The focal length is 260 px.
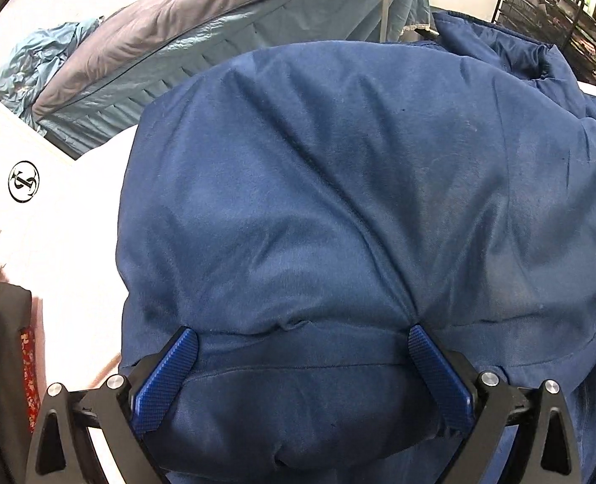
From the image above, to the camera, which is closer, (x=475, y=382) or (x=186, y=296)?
(x=475, y=382)

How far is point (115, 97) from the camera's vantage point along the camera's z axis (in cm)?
67.3

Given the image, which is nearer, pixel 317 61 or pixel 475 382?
pixel 475 382

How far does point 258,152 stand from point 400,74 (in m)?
0.07

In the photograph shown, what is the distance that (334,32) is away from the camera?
495mm

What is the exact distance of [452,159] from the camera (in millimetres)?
89

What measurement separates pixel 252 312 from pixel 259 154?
6.6cm

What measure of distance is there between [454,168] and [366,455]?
12.0cm

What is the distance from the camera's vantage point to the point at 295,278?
9.8cm

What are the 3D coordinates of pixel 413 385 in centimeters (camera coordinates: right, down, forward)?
(4.6, 5.7, 8.4)

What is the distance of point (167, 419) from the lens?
7.7 cm

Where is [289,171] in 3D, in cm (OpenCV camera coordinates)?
(-0.4, -3.0, 10.6)

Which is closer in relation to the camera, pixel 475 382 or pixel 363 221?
pixel 475 382

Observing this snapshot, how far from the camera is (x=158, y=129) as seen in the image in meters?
0.12

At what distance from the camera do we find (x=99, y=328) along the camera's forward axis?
0.14 m

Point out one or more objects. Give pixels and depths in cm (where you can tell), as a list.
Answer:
- black wire rack (564,24)
- large padded navy jacket (346,187): 10.3 cm

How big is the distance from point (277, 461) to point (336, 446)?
2.4 centimetres

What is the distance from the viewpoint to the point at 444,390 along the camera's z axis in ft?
0.22
